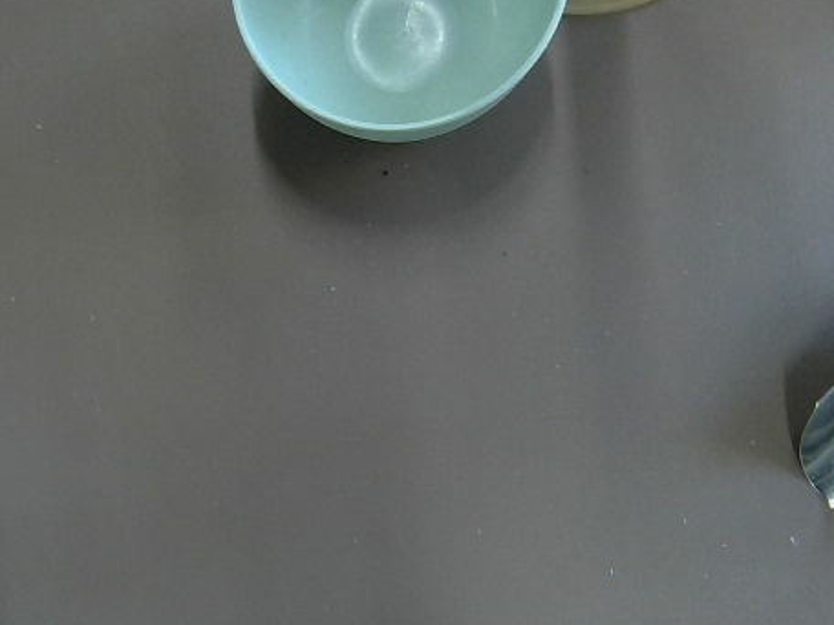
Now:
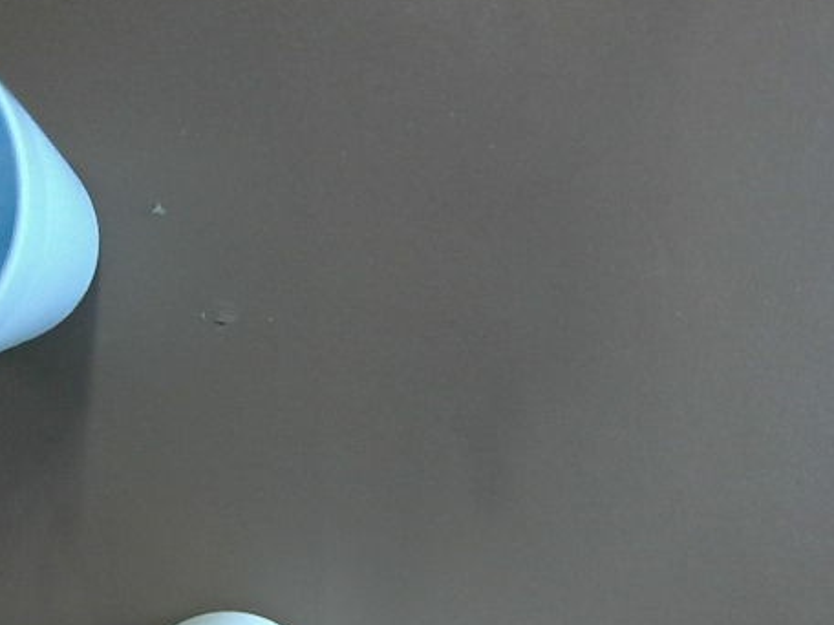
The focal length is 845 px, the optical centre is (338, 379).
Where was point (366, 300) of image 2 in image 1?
[31, 509]
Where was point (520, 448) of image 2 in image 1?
[125, 596]
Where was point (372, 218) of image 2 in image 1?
[33, 460]
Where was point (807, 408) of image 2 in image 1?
[299, 561]
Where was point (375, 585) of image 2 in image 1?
out of view
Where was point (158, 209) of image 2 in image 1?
out of view
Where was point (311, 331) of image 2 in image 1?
[0, 530]
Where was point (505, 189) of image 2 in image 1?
[108, 437]
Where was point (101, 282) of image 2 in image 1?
out of view
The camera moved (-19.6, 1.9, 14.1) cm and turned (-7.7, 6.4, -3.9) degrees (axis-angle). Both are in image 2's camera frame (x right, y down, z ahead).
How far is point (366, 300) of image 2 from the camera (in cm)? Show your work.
Match in image 1: (31, 509)
Lens distortion: small
With the camera's turn undone = (31, 509) rotated by (7.7, -6.4, 3.9) degrees = (-82, 373)
Parallax in x = -82 - 366 = -448 px
Pixels from centre = -82 - 338 = -420 px
Depth = (focal length * move right - pixels from centre * move ahead) / parallax = (845 * (-19.6) - (-420) * 14.1) / (-448) = (-16562 - (-5922)) / (-448) = -10640 / (-448) = 23.8 cm
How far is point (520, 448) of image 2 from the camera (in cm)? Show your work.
Match in image 1: (125, 596)
Lens distortion: small
With the camera's turn undone = (125, 596) rotated by (7.7, -6.4, 3.9) degrees = (17, 466)
Parallax in x = 17 - 520 = -503 px
Pixels from centre = 17 - 338 = -321 px
Depth = (focal length * move right - pixels from centre * move ahead) / parallax = (845 * (-19.6) - (-321) * 14.1) / (-503) = (-16562 - (-4526.1)) / (-503) = -12035.9 / (-503) = 23.9 cm
